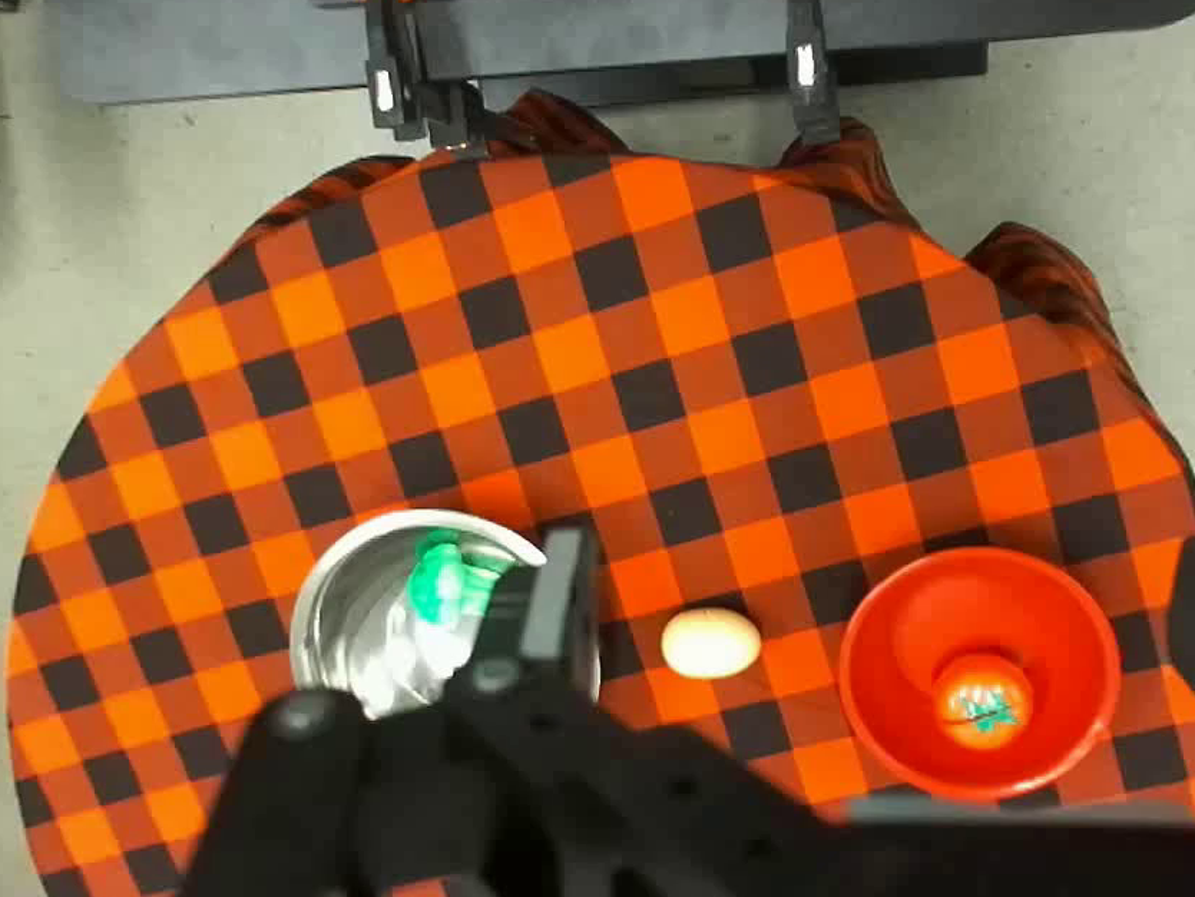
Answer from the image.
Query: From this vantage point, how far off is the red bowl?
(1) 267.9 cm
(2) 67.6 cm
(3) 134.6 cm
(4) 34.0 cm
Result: (2) 67.6 cm
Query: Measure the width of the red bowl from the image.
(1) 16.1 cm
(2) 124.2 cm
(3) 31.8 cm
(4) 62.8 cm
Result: (1) 16.1 cm
